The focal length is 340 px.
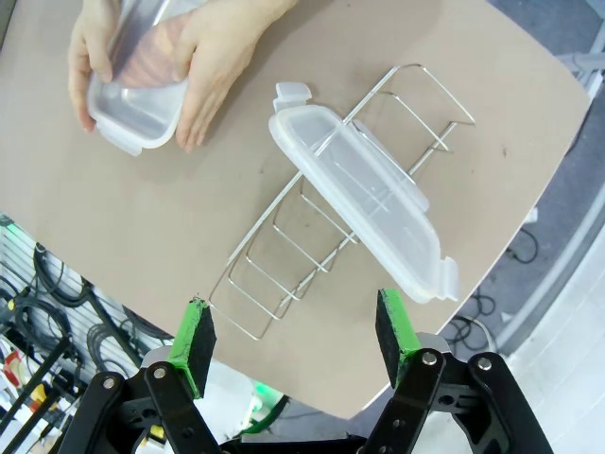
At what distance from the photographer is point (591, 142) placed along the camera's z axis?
1.102 meters

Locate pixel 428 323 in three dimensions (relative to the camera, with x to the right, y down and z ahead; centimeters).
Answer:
(15.8, 11.8, 41.4)

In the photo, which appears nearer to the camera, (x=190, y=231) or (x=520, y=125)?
(x=520, y=125)

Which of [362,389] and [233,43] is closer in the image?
[233,43]

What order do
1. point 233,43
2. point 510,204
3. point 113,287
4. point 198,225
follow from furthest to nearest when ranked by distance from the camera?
1. point 113,287
2. point 198,225
3. point 510,204
4. point 233,43

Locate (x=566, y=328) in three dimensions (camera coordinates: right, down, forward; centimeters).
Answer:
(122.9, 45.2, 124.6)

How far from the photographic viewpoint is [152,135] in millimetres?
362

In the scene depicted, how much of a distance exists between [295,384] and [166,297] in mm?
227

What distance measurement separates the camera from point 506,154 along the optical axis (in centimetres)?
34.2

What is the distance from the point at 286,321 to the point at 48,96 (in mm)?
514

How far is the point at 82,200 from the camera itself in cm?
44.6

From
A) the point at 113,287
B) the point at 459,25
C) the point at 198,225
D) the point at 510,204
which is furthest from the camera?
the point at 113,287

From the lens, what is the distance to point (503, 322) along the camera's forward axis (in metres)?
1.389

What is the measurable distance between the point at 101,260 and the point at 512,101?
605 millimetres

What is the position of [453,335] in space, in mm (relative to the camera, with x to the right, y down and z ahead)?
(674, 470, 1432)

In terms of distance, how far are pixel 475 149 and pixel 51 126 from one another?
60.6 cm

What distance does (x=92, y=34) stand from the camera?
24.3cm

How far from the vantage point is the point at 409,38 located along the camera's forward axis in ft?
1.061

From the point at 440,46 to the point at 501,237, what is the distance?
0.766 feet

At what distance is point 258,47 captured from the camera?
1.150 ft

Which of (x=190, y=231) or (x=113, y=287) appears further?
(x=113, y=287)

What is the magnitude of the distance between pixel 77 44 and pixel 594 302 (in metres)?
1.841

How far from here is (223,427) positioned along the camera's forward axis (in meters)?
0.583
